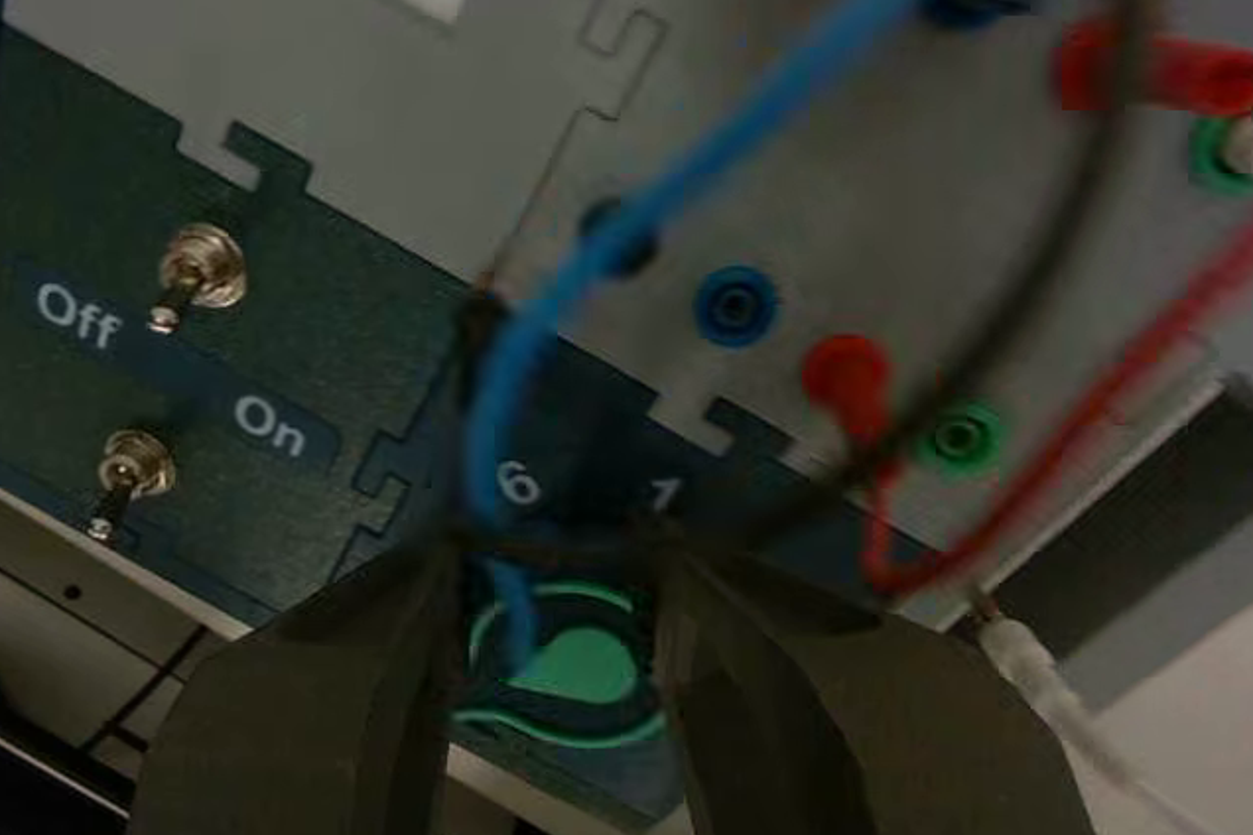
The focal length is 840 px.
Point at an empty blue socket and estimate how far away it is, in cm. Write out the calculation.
Location: (735, 304)
Edge pixels: (696, 295), (775, 318)
Span in the image = √((775 - 696)² + (318 - 295)²) = 82 px
Physical span ≈ 1.4 cm
Depth = focal length × physical span / span in the image = 840 × 1.4 / 82 = 14.3 cm
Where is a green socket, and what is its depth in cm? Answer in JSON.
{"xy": [962, 438], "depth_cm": 14.6}
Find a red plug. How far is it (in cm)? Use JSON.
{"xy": [844, 369], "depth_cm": 14.2}
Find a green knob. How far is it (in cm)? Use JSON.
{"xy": [572, 670], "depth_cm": 16.1}
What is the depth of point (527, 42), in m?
0.133
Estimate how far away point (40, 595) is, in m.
0.467
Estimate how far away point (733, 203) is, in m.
0.137
